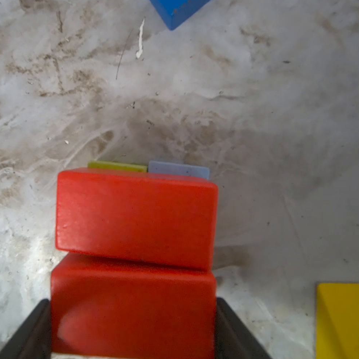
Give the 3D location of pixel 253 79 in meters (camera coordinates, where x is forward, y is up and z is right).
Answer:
(0.132, 0.048, 0.036)

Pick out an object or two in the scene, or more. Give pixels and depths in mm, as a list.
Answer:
- red brick (134, 310): 86 mm

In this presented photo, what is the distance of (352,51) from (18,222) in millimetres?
194

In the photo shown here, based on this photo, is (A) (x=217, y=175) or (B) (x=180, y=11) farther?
(A) (x=217, y=175)

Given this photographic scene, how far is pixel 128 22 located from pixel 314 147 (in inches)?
4.44

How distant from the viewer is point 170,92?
12.9cm

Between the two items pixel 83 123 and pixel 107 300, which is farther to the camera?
pixel 83 123

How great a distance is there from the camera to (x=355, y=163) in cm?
14.0

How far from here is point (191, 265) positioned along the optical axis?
91mm

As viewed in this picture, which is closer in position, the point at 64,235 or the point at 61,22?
the point at 64,235

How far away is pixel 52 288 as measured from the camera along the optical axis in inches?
3.24

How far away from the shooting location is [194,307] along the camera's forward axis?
0.088 m

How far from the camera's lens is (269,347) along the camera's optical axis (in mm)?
145

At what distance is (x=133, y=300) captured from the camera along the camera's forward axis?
8.5cm

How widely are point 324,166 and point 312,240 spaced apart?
36mm

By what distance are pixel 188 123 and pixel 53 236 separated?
0.097 meters

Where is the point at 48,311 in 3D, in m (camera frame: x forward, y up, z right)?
(0.081, -0.044, -0.047)

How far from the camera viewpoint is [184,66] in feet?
0.422
